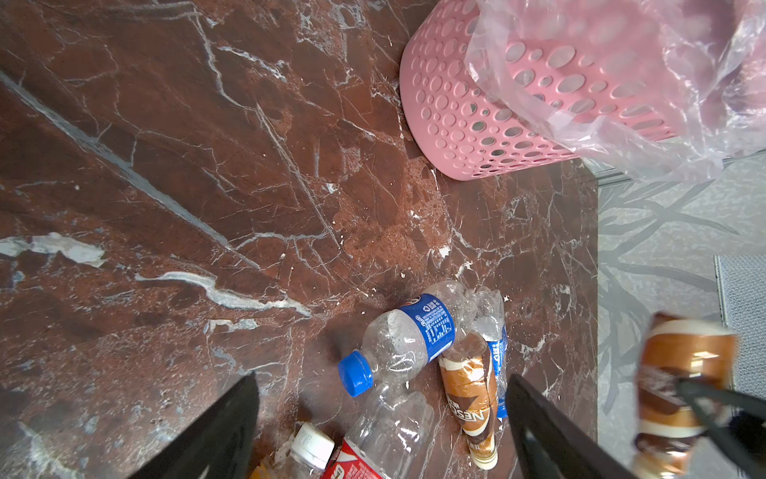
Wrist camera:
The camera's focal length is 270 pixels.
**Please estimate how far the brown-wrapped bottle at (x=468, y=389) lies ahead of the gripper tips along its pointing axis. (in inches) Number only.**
5.0

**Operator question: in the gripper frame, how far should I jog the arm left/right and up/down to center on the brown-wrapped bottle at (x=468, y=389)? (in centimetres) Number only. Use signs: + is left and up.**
-9.5, -17.6

